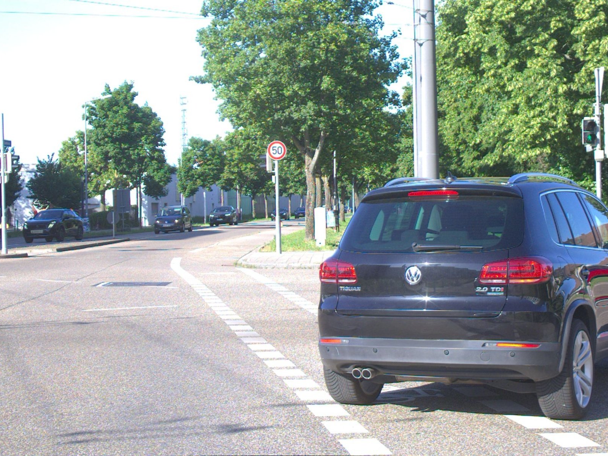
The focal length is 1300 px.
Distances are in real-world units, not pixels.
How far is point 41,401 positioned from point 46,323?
6.31 meters

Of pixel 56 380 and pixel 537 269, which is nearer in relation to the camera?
pixel 537 269

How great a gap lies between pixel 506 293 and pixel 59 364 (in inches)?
209

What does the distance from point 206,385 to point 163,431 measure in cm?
200

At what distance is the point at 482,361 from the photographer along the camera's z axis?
807cm

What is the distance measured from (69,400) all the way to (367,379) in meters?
2.63

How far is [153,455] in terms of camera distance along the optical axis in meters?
7.80

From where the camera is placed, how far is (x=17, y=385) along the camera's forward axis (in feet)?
34.9

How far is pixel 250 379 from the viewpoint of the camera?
1099 centimetres

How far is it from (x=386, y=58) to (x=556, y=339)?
42429 millimetres

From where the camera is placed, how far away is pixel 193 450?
7816mm

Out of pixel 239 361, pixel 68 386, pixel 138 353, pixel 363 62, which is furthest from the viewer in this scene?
pixel 363 62

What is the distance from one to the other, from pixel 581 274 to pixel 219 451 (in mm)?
2617

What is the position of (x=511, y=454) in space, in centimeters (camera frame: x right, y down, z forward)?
(125, 135, 783)

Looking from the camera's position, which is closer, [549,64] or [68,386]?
[68,386]

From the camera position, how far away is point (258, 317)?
16787 mm

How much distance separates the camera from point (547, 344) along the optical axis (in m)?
8.20

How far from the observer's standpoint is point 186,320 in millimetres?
16323

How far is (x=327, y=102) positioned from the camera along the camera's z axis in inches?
1924

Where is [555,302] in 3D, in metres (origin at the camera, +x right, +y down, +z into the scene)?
(1.60, 0.47, 8.32)

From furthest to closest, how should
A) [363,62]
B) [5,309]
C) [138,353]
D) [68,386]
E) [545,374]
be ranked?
[363,62]
[5,309]
[138,353]
[68,386]
[545,374]

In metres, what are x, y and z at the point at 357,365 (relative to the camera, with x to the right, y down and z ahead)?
(0.35, 0.88, 8.40)

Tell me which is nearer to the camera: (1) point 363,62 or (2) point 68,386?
(2) point 68,386
